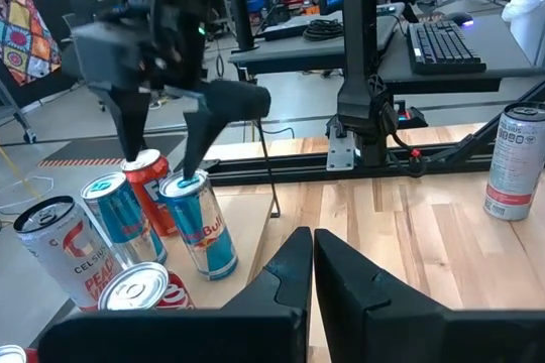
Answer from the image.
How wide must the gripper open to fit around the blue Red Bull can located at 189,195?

51 mm

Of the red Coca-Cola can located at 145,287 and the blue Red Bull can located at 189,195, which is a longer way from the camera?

the blue Red Bull can

